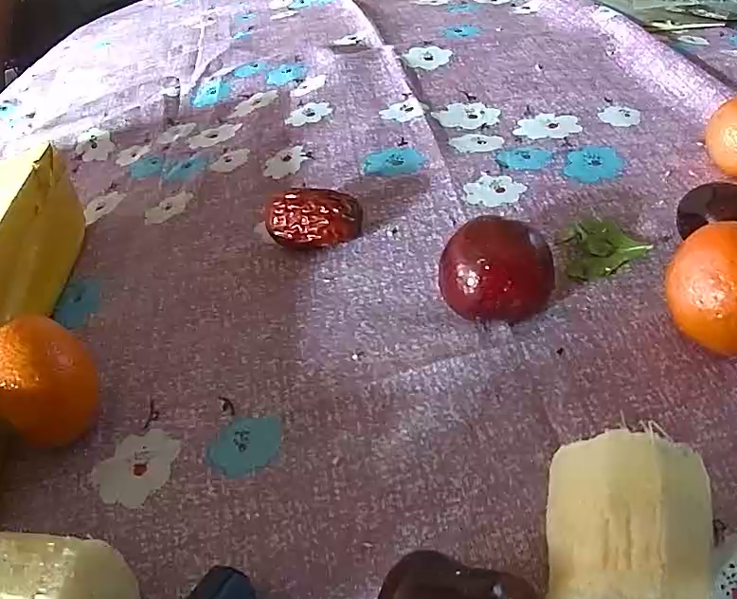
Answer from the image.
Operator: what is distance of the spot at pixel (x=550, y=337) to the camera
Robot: I'd estimate 5.7 inches.
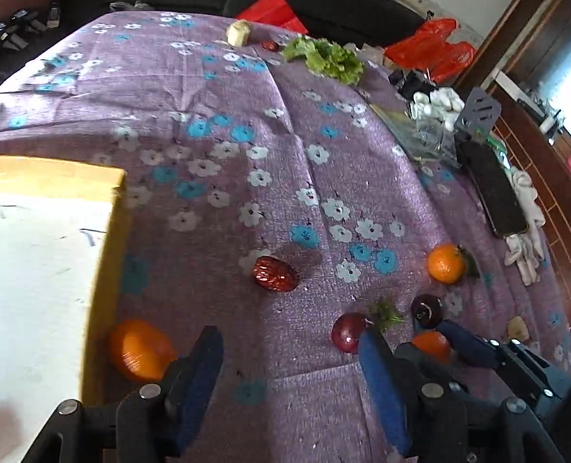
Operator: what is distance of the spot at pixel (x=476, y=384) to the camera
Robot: I'd estimate 7.7 inches.
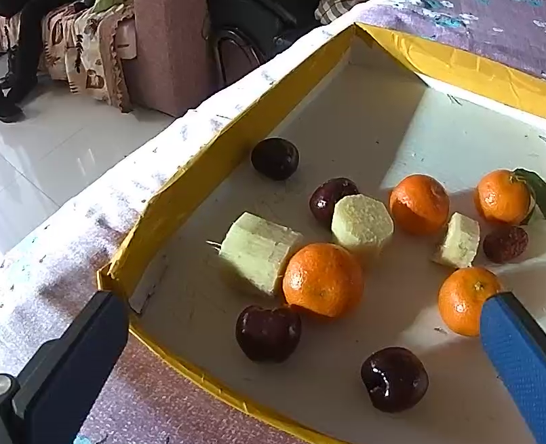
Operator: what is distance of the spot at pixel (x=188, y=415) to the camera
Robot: I'd estimate 6.6 inches.
